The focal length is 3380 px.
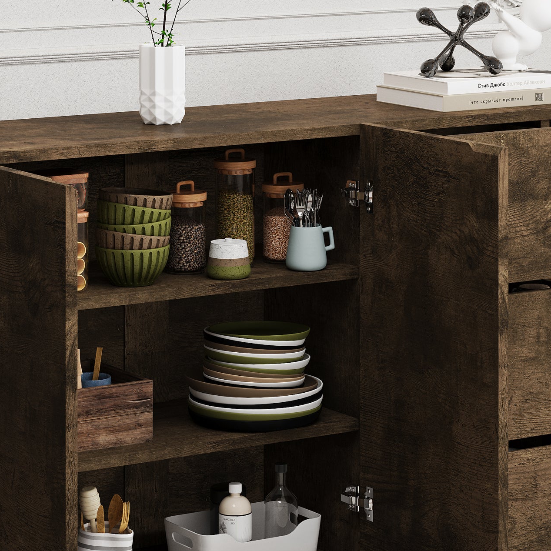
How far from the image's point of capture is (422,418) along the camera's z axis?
573 centimetres

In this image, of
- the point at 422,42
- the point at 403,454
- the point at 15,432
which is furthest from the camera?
the point at 422,42

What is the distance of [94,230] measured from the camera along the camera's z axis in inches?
236

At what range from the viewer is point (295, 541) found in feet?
19.6

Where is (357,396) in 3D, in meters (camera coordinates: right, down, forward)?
(0.15, 0.22, 6.03)

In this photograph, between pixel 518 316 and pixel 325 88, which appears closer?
pixel 518 316

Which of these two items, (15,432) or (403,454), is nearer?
(15,432)

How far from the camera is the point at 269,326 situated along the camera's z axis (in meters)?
6.12

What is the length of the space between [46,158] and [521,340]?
2.85 ft

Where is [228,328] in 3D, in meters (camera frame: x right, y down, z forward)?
(-0.08, 0.09, 6.00)

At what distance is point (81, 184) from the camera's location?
18.1ft

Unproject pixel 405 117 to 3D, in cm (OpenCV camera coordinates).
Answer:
(23, -28, 595)

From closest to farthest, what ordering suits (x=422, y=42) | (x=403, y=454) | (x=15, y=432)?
(x=15, y=432)
(x=403, y=454)
(x=422, y=42)

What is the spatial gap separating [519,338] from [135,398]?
2.12ft

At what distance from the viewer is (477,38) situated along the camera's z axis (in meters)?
6.97

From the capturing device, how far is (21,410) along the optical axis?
4.93 metres

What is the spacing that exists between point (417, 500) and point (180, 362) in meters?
0.71

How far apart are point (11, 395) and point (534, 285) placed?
1.49 m

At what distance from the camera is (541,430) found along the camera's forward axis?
5674 millimetres

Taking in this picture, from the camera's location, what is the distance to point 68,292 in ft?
15.5

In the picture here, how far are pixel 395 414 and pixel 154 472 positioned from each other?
2.18 ft

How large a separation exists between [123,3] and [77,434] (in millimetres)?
1421
